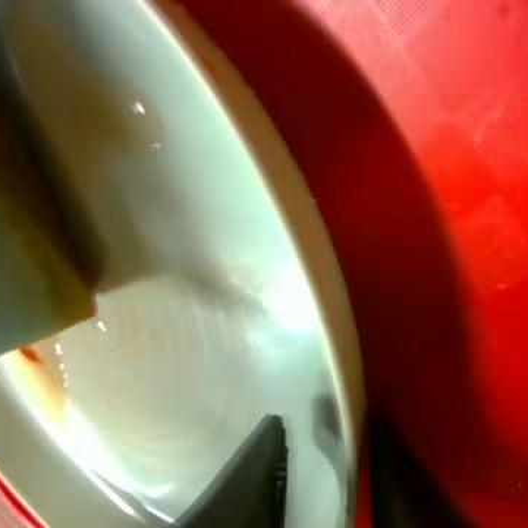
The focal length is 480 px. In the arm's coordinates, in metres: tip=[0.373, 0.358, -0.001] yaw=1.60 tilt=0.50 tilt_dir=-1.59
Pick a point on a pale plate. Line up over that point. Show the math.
Pale plate: pixel (217, 345)
Going straight down, the gripper lands at: (327, 436)
Offset right in the image: about -0.029 m
Offset up in the image: about 0.012 m
Image right, in the arm's axes = (cos(yaw), sin(yaw)) = (cos(1.60), sin(1.60)) = (-0.029, 1.000)
Image up, in the arm's axes = (-sin(yaw), cos(yaw)) = (-1.000, -0.029)
Move = offset right * image right + offset up * image up = -0.029 * (-0.029, 1.000) + 0.012 * (-1.000, -0.029) = (-0.011, -0.029) m
Target = tip + move = (0.373, 0.358) + (-0.011, -0.029) = (0.362, 0.329) m
Distance to move = sqrt((-0.011)^2 + (-0.029)^2) = 0.031 m
Already lined up (within 0.02 m)? 0.031 >= 0.02, so no
